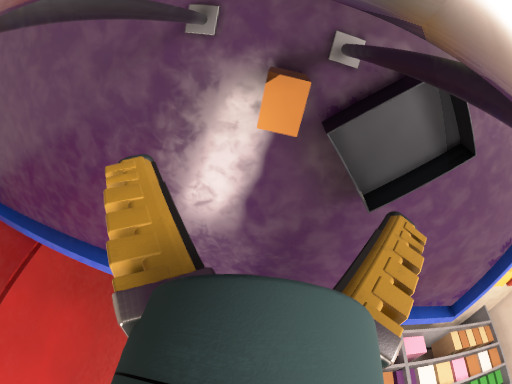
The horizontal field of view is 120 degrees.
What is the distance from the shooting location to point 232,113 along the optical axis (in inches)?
13.90

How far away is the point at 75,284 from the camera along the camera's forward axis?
0.882m

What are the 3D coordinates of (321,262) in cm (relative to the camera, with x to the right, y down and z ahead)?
(14.8, 15.9, 52.4)

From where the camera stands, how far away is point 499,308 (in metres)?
2.284

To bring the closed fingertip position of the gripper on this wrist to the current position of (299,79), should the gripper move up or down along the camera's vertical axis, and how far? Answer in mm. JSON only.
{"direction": "up", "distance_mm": 133}

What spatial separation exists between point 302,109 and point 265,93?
0.047 meters

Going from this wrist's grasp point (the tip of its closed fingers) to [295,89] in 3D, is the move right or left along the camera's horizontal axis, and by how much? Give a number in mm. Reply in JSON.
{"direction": "right", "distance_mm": 38}

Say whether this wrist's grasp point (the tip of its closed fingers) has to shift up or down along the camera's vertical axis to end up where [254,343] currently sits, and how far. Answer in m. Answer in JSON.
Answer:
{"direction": "down", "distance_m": 0.016}

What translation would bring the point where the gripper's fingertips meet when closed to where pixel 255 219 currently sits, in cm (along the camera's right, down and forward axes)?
(-0.8, 4.5, 35.0)

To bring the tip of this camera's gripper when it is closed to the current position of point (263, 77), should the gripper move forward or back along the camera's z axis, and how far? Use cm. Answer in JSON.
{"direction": "forward", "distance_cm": 20.0}

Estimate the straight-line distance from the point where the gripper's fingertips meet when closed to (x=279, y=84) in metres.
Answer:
0.191

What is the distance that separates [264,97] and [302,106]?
4.5 centimetres

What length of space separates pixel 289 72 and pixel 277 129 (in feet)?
0.259

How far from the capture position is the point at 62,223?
1.868ft

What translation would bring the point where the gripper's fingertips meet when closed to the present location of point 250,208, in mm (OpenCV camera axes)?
(-17, 23, 336)

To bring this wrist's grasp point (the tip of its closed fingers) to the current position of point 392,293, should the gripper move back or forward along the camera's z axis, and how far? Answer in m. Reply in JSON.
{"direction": "back", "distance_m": 0.052}

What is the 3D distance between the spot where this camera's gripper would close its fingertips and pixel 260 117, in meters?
0.191

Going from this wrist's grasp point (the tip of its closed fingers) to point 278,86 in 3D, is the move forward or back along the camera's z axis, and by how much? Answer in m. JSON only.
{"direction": "forward", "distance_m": 0.141}

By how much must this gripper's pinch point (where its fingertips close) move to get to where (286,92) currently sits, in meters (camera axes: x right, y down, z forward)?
(0.028, -0.121, 0.144)

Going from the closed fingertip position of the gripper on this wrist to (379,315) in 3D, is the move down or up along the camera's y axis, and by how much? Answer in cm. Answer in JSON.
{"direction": "down", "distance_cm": 2.8}
